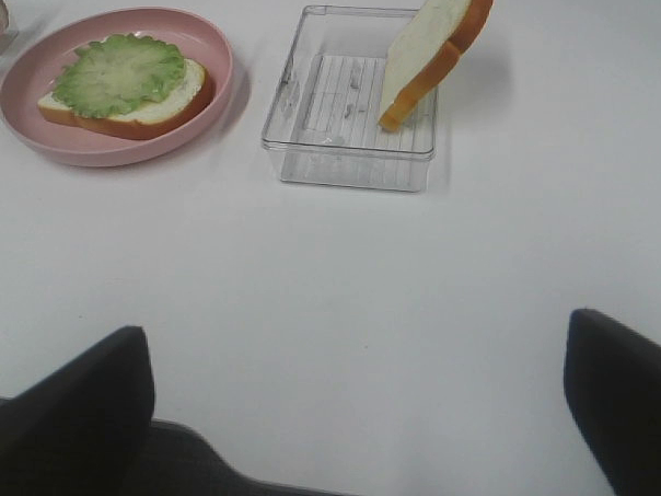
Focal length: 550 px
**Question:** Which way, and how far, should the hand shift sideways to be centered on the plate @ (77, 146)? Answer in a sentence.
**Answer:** The sideways correction needed to align the end effector with the plate is 22.7 cm to the left.

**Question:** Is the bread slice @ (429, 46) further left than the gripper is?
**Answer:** no

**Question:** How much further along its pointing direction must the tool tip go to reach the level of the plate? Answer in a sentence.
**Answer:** Measured along the approach axis, the fingertips are short of the plate by 36.6 cm.

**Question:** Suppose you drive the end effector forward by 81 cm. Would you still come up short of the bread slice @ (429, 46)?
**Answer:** no

